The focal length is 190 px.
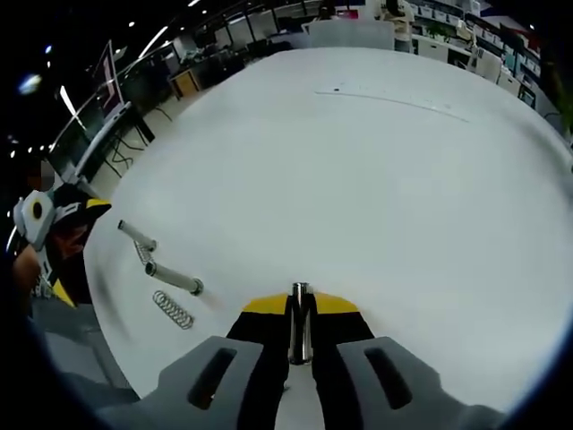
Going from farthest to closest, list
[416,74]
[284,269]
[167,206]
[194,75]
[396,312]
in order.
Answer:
[194,75], [416,74], [167,206], [284,269], [396,312]

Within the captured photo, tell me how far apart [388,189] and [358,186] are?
29 mm

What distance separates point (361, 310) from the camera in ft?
0.37

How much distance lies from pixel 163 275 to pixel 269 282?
3.38 inches

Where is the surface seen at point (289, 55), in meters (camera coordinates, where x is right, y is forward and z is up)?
(-0.017, 0.632, 0.704)

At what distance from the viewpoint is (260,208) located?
0.18 metres

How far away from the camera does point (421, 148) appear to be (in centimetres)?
17.9

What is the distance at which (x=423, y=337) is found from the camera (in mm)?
88

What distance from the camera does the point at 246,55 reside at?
341.1 centimetres

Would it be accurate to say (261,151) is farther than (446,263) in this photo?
Yes

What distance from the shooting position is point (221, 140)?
28.4 cm

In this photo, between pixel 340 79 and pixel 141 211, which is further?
pixel 340 79

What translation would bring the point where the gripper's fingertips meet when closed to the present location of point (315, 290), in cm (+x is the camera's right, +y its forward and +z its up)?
(1.2, 0.4, 0.5)

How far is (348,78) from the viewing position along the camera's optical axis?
33.5 centimetres

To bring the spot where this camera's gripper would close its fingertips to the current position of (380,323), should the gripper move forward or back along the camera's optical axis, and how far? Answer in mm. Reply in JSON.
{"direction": "back", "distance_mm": 21}

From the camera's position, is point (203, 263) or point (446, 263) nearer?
point (446, 263)

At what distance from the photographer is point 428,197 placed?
145 millimetres

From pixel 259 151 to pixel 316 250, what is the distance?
0.15 metres

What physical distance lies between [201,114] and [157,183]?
24.0 cm

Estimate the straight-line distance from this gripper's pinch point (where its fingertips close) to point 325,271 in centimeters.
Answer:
2.9

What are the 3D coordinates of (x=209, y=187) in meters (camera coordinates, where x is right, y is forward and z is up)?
(-0.107, 0.223, 0.032)

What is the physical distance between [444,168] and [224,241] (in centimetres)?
24.5

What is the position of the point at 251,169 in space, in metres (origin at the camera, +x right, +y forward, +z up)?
(-0.051, 0.220, 0.052)

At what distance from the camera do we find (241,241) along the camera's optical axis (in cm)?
16.8

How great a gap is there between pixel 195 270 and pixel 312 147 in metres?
0.19

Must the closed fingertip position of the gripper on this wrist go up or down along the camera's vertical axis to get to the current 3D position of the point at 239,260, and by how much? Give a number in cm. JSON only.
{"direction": "up", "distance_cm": 2.0}

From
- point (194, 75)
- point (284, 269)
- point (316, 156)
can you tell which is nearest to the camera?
point (284, 269)
